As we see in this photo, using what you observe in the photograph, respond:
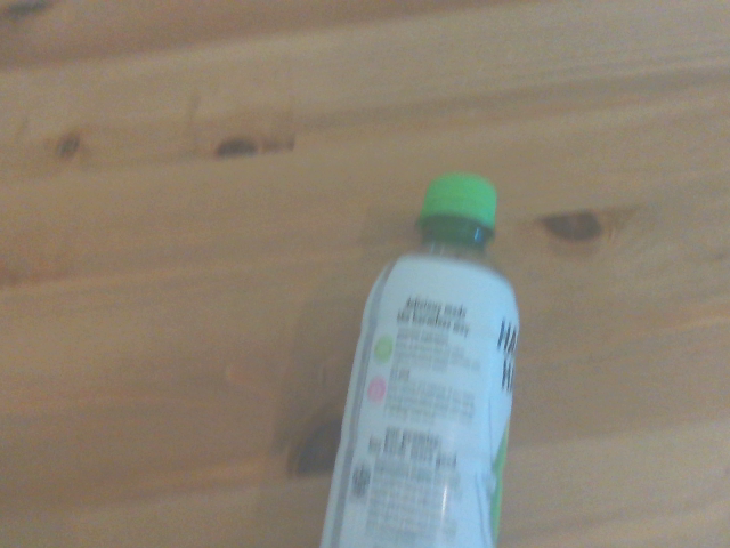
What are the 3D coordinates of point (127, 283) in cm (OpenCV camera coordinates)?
(-10.6, 0.1, 31.2)

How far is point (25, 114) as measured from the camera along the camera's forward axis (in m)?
0.337

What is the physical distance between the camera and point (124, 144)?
1.091ft

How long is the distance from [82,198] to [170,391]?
0.103m

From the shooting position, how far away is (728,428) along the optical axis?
0.280 meters

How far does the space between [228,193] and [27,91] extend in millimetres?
115

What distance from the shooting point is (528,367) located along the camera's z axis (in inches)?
11.54

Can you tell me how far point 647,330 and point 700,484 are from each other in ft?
0.211

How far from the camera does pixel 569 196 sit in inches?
12.39

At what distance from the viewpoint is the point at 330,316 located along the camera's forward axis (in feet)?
0.996

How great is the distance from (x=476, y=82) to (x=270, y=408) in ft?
0.594

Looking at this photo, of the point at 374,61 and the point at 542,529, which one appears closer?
the point at 542,529

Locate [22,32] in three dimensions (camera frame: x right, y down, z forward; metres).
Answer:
(-0.172, -0.126, 0.352)

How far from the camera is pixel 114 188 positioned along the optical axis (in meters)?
0.326

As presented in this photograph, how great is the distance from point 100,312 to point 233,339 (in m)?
0.061

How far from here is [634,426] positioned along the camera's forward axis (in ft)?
0.928

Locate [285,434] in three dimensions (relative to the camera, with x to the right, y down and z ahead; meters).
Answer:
(-0.032, 0.063, 0.288)

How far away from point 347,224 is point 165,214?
8.4 centimetres

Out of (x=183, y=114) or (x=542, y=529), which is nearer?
(x=542, y=529)

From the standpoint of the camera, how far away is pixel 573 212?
12.31 inches
